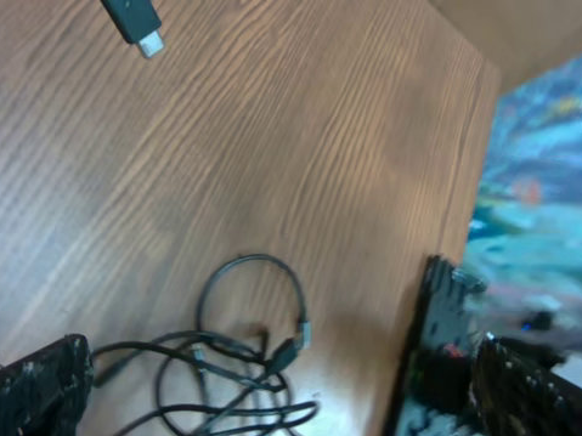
Where along the depth axis is the surface at [467, 89], counting from the camera? 642 millimeters
Please tell me the depth of the surface at [490, 107] as seen from the camera. 663 millimeters
Estimate the distance between the camera and the surface at [35, 160]. 332 millimeters
Which one is farther, camera-wise: the surface at [276, 68] or the surface at [551, 335]? the surface at [551, 335]
